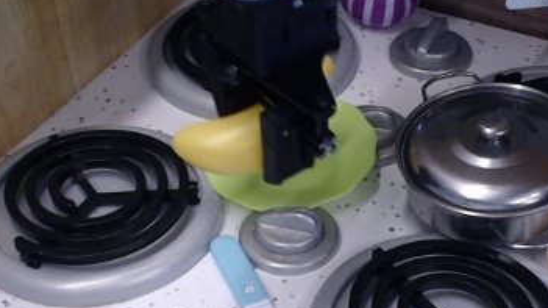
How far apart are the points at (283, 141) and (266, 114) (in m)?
0.015
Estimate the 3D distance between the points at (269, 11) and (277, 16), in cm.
0.6
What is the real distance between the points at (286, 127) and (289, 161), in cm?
3.7
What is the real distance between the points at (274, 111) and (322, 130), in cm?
2.7
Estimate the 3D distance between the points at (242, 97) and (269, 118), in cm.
5.0
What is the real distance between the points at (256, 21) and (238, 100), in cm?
7.9
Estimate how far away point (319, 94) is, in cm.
43.0
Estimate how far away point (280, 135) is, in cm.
44.4
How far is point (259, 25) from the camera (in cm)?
41.4
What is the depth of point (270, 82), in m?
0.435
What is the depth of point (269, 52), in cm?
42.9
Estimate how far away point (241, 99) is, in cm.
48.6
